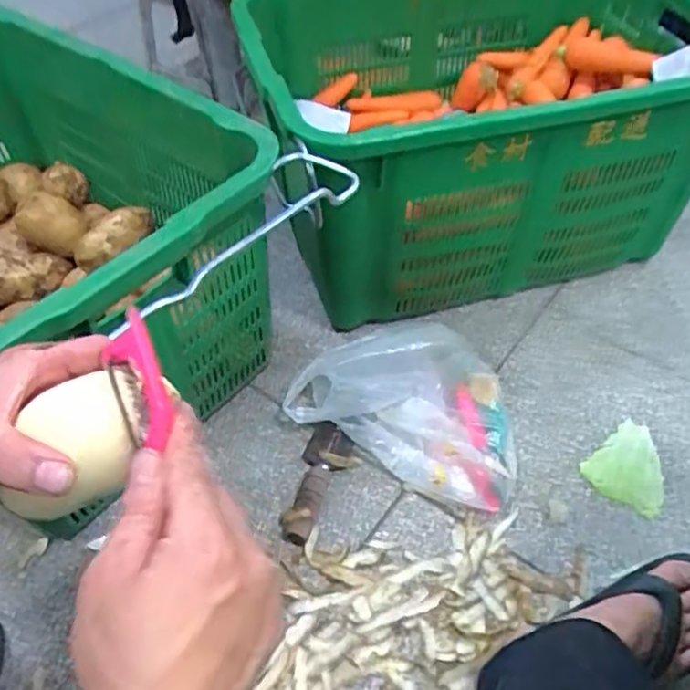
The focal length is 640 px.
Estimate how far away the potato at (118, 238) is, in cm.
89.8
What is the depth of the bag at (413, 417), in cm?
88.2
